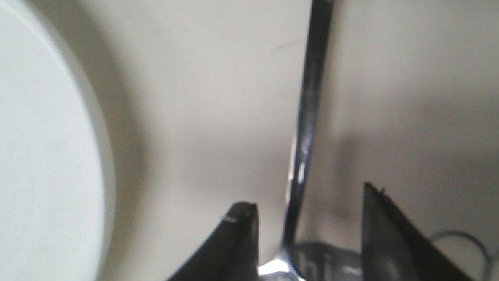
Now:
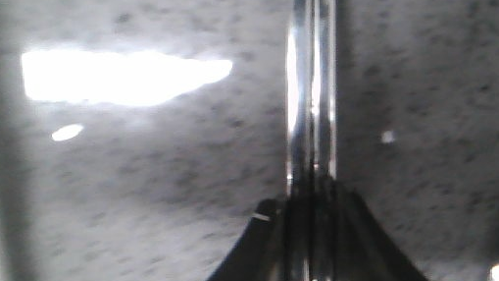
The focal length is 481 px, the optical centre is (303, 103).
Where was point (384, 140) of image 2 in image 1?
out of view
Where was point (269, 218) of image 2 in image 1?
on the gripper
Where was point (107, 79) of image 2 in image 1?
out of view
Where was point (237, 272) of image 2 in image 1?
on the gripper
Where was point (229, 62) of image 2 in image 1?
out of view
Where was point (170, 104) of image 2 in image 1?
out of view
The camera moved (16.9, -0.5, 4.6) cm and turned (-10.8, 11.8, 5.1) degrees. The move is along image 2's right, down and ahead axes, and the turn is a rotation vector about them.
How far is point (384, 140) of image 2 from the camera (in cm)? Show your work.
In image 1: out of view, so can't triangulate
Depth ≈ 12.6 cm
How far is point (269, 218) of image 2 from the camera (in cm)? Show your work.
In image 1: it moves with the camera, so can't triangulate
Depth ≈ 10.1 cm
